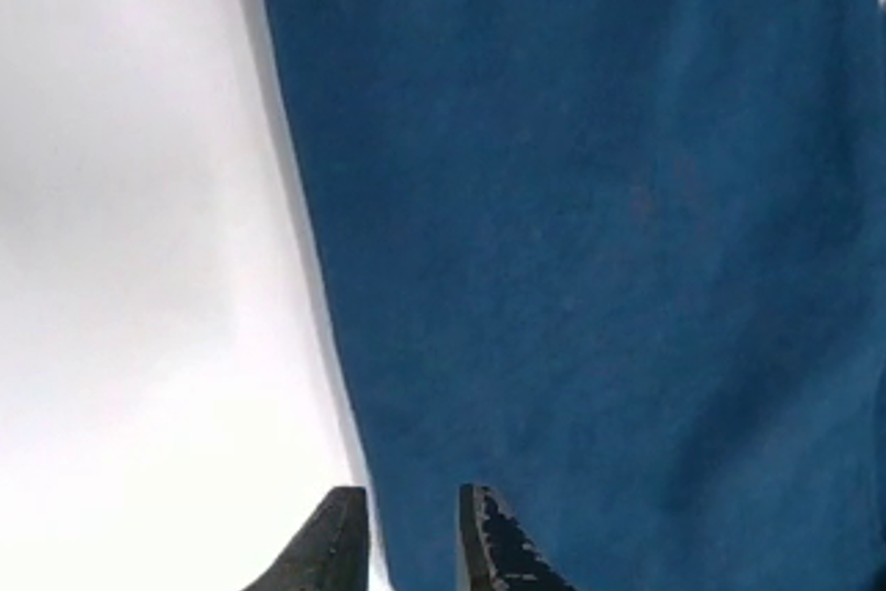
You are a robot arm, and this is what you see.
After going 200 millimeters forward, am I still short of the blue cloth located at (840, 314)? Return a boolean. -> False
